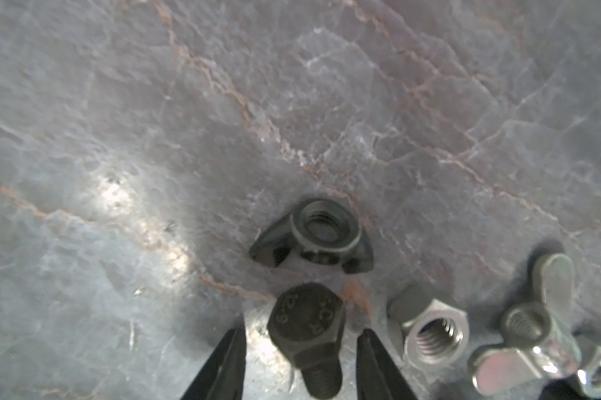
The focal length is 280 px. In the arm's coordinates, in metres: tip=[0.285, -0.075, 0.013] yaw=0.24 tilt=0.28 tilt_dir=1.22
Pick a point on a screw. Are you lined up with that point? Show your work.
Screw: pixel (308, 342)
Going straight down, the gripper lands at: (296, 346)
Gap right in the picture ≈ 0.001 m
Gap up in the picture ≈ 0.014 m
Picture right, in the arm's axes = (cos(yaw), sin(yaw)) = (cos(0.24), sin(0.24)) = (0.971, 0.238)
Picture up, in the arm's axes = (-sin(yaw), cos(yaw)) = (-0.238, 0.971)
Move = gap right * picture right + gap up * picture up = 0.001 * (0.971, 0.238) + 0.014 * (-0.238, 0.971) = (-0.002, 0.014) m
New position = tip + move = (0.285, -0.075) + (-0.002, 0.014) = (0.283, -0.061) m
Distance to move = sqrt((-0.002)^2 + 0.014^2) = 0.014 m
Lined up (within 0.02 m)? 0.014 < 0.02, so yes
